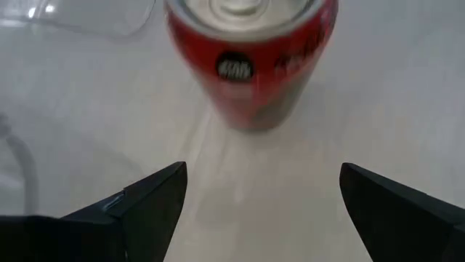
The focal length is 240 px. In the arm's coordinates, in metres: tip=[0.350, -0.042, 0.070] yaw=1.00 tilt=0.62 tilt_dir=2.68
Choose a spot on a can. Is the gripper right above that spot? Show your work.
Can: pixel (251, 58)
Going straight down, the gripper lands at: (256, 183)
Gap right in the image ≈ -0.002 m
Gap up in the image ≈ 0.034 m
Image right, in the arm's axes = (cos(yaw), sin(yaw)) = (cos(1.00), sin(1.00)) = (0.540, 0.841)
Image up, in the arm's axes = (-sin(yaw), cos(yaw)) = (-0.841, 0.540)
Move = gap right × image right + gap up × image up = -0.002 × (0.540, 0.841) + 0.034 × (-0.841, 0.540) = (-0.030, 0.017) m
New position = tip + move = (0.350, -0.042) + (-0.030, 0.017) = (0.320, -0.025) m
Length of the move = √((-0.030)² + 0.017²) = 0.034 m
Lined up (within 0.02 m)? 0.034 ≥ 0.02, so no
